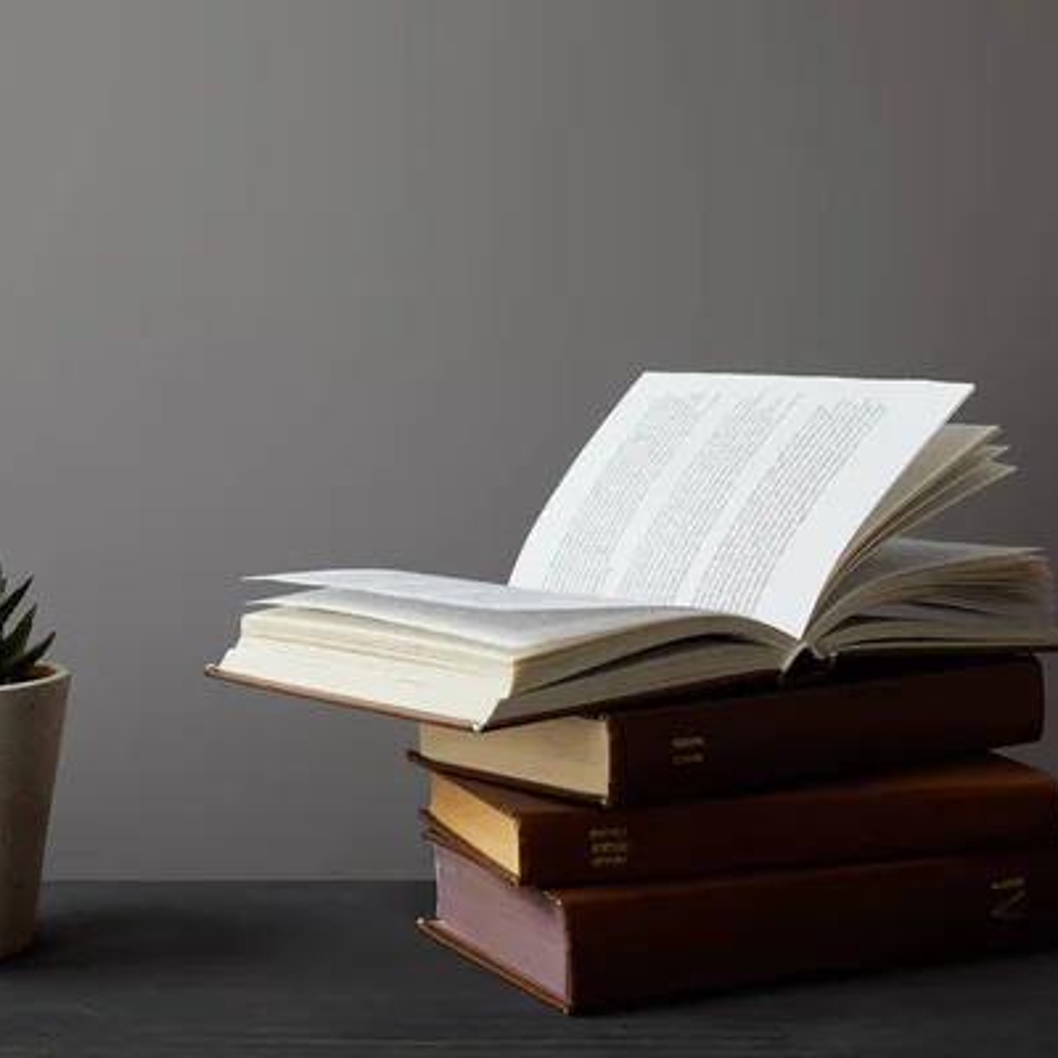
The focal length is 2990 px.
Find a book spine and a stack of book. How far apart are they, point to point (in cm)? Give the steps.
Book spine: at (789, 829), depth ≈ 126.6 cm
Stack of book: at (718, 702), depth ≈ 125.0 cm
Difference across the image ≈ 6.3 cm
Depth difference = 126.6 − 125.0 = 1.6 cm
Distance = √(difference across the image² + depth difference²) = √(6.3² + 1.6²) = 6.5 cm
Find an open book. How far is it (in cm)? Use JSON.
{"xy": [686, 564], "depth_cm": 131.6}
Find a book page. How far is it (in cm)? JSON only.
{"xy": [728, 490], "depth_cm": 132.9}
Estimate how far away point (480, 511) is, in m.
1.736
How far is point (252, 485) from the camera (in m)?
1.734
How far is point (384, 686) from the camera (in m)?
1.269
